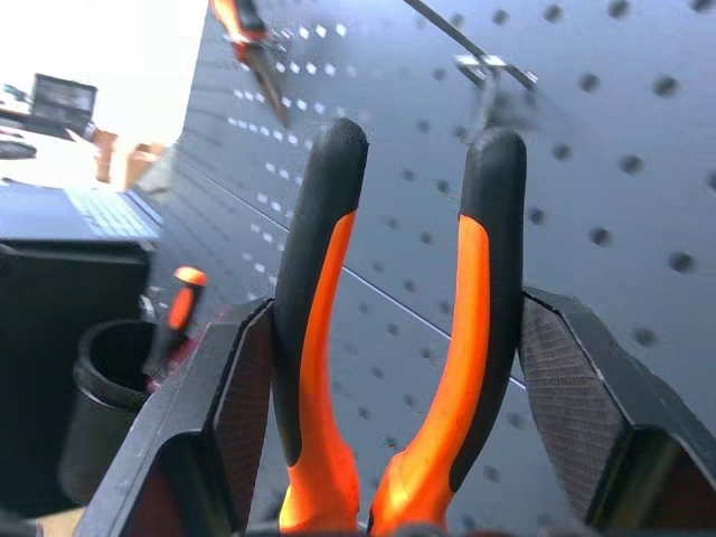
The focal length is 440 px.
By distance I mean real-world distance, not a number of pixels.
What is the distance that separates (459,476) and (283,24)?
350mm

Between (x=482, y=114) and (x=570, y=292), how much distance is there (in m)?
0.086

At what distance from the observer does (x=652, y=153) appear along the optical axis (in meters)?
0.142

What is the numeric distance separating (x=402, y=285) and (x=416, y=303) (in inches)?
0.51

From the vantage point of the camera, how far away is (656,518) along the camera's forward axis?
0.062 meters

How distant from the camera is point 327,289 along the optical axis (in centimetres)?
9.0

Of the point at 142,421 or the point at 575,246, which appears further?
the point at 575,246

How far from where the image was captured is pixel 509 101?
0.182 meters

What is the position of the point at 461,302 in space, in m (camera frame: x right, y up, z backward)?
(0.023, -0.007, -0.091)

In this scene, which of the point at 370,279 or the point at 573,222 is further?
the point at 370,279

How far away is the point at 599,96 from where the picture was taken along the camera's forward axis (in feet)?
0.514

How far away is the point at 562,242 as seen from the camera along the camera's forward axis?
0.522ft

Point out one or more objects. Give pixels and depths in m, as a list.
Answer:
- bare metal hook (487, 69): 0.190 m

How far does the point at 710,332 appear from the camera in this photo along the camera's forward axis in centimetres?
12.5

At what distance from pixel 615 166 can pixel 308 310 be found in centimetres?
12.5

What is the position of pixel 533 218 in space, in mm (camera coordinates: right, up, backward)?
(71, 20, -171)

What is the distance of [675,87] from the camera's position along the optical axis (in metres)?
0.139

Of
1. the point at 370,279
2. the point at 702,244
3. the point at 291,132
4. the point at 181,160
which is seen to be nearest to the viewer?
the point at 702,244
